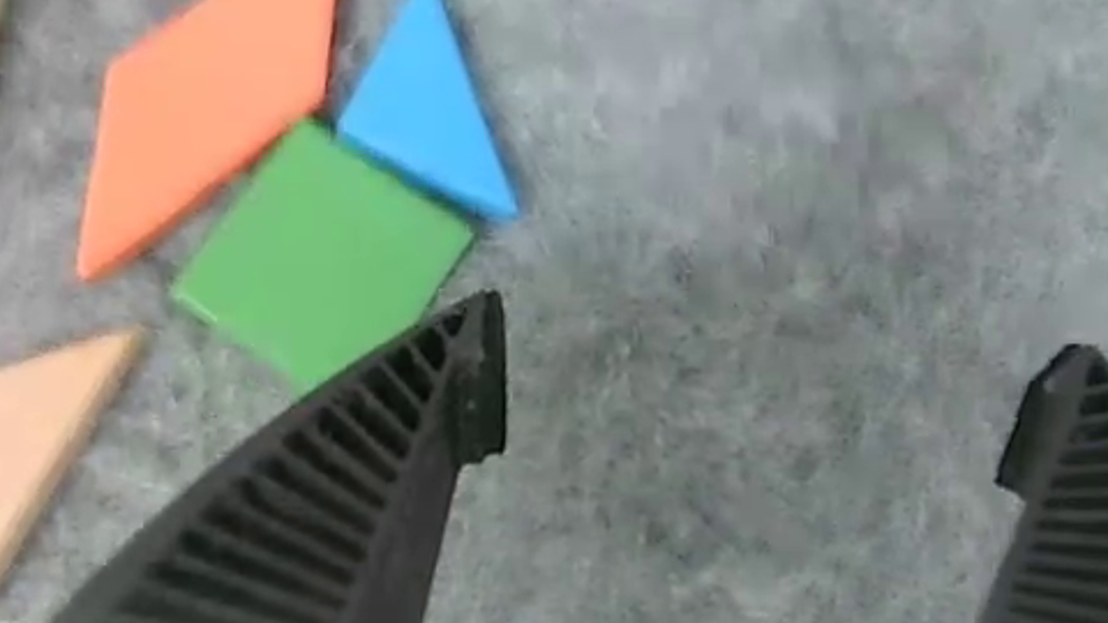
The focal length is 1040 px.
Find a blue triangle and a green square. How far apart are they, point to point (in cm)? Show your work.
Blue triangle: at (421, 102), depth ≈ 18.1 cm
Green square: at (322, 250), depth ≈ 17.2 cm
Difference in the image plane ≈ 2.9 cm
Depth difference = 18.1 - 17.2 = 0.9 cm
Straight-line distance = √(difference in the image plane² + depth difference²) = √(2.9² + 0.9²) = 3.0 cm
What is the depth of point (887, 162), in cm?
19.9
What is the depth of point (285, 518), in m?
0.092
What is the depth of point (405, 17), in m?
0.184
